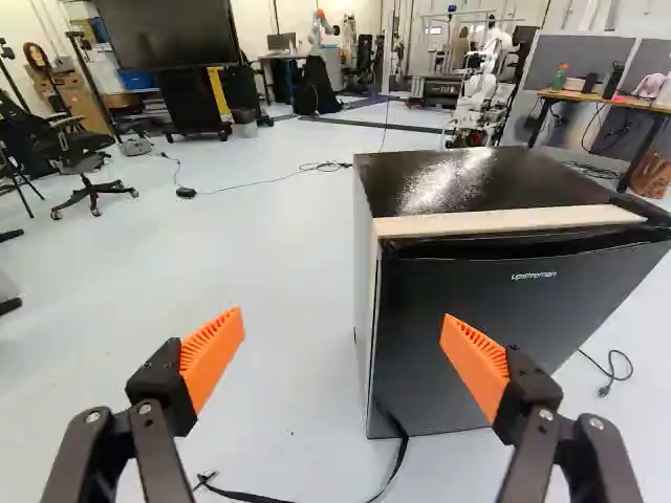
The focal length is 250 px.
**Question:** Work out how far the surface at (420, 114) is from the camera's viewpoint. I need it in m. Reply in plain English.
**Answer:** That's 5.17 m.

**Question:** Guess how far the surface at (623, 134) is from the lens. I need it in m. Reply in plain English.
**Answer:** About 2.37 m from the camera.

**Question:** how far the surface at (549, 263) from the surface at (420, 114)
I need it in m. Reply in plain English.
**Answer:** 5.83 m

**Question:** From this vantage point, how far off is the surface at (549, 263), in m? Reply in plain English.
**Answer:** That's 0.37 m.

**Question:** What is the direct line distance between the surface at (353, 451) and the surface at (628, 143), in m? Reply in plain English.
**Answer:** Around 3.64 m.

**Question:** Which object lies further away from the lens, the surface at (201, 315) or the surface at (353, 451)? Reply in plain English.
**Answer:** The surface at (201, 315) is farther.

**Question:** In this picture, how far from the camera is the surface at (582, 50), in m? Reply in plain English.
**Answer:** Roughly 2.27 m.

**Question:** Q: distance between the surface at (623, 134) and the surface at (582, 50), in m? Reply in plain English.
**Answer:** Around 0.90 m, point to point.

